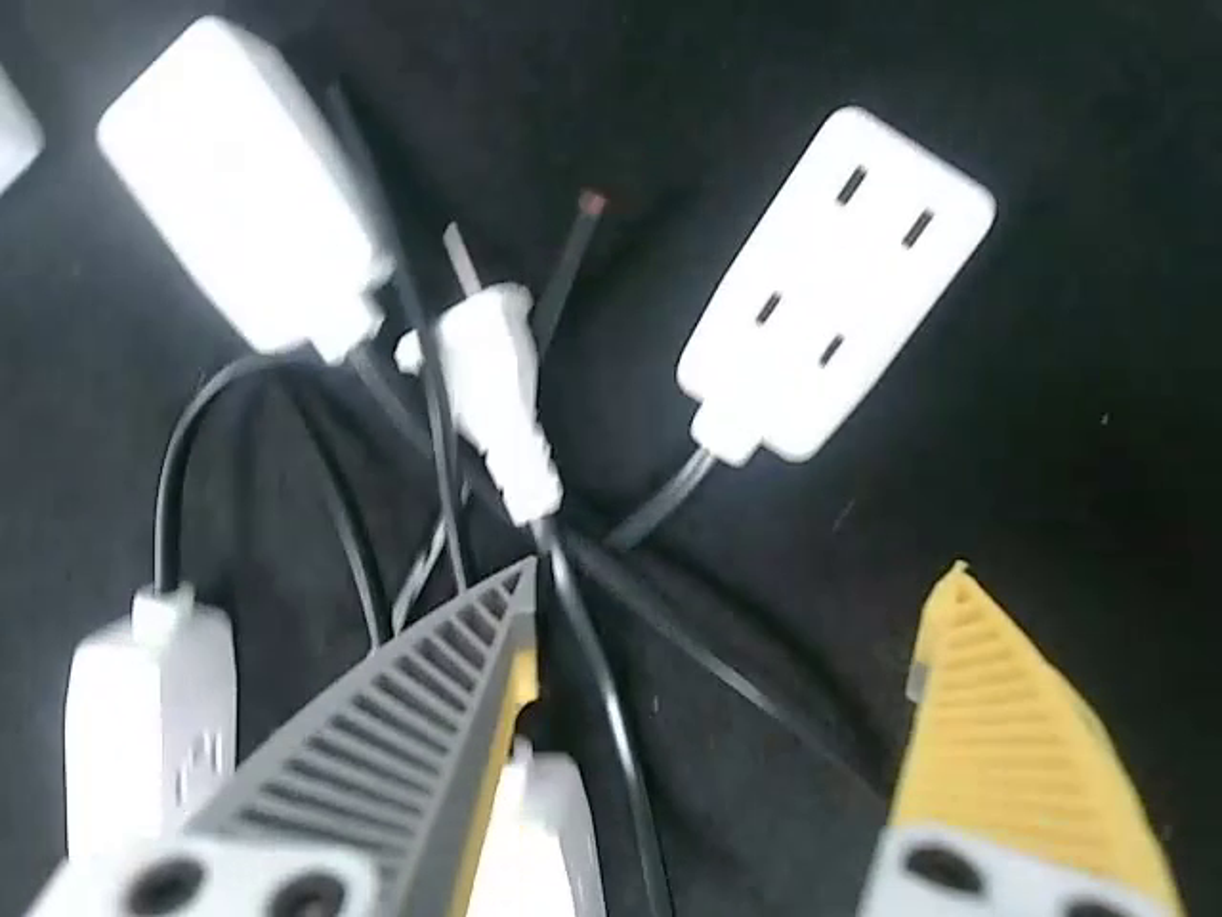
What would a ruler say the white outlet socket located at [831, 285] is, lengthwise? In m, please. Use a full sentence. Judging from the image, the white outlet socket located at [831, 285] is about 0.057 m long.
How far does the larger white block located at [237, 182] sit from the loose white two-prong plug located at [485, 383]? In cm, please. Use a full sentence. The straight-line distance between the loose white two-prong plug located at [485, 383] and the larger white block located at [237, 182] is 5.3 cm.
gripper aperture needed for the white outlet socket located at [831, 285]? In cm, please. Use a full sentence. Width-wise, the white outlet socket located at [831, 285] comes in at 3.0 cm.
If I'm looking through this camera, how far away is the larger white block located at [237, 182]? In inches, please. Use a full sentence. The range from the camera to the larger white block located at [237, 182] is 5.7 in.
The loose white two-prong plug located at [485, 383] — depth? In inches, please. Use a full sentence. The z-distance from the camera to the loose white two-prong plug located at [485, 383] is 5.9 in.
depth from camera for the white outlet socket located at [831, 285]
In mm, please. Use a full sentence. Looking through the camera, the white outlet socket located at [831, 285] is about 136 mm away.
